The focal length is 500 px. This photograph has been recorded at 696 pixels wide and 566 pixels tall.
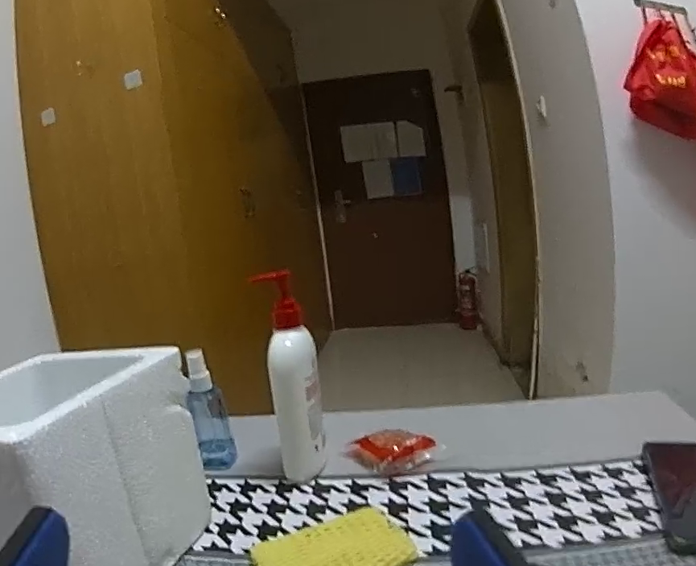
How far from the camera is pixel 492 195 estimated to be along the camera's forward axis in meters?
2.87

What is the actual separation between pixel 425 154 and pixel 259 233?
6.503 feet

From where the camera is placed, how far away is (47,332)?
1.53 m

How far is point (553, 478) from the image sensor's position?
40.5 centimetres

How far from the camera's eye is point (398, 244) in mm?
3955

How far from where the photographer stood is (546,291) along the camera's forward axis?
77.61 inches

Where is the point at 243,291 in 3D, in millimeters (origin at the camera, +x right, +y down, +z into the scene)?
(-429, 30, 2004)

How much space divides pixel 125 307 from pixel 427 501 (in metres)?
1.41

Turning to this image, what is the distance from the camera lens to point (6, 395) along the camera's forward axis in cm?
34.3

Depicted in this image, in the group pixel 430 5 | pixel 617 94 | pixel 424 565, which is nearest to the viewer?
pixel 424 565

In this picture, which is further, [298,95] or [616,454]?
[298,95]

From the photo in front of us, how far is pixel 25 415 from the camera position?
14.13 inches

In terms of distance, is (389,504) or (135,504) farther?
(389,504)

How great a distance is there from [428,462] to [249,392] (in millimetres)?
1585

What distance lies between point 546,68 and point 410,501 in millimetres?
1651

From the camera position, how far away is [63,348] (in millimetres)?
1598

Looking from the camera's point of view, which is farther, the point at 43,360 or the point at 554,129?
the point at 554,129

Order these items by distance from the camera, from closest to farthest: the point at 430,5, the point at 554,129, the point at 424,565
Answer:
1. the point at 424,565
2. the point at 554,129
3. the point at 430,5

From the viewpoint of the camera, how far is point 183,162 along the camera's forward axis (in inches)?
60.34

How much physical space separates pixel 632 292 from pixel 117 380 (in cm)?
135.8

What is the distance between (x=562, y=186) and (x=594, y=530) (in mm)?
1527

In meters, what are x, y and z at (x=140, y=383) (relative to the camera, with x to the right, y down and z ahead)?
(-0.141, 0.067, 0.310)

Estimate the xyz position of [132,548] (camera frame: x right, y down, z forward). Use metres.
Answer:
(-0.141, 0.176, 0.271)
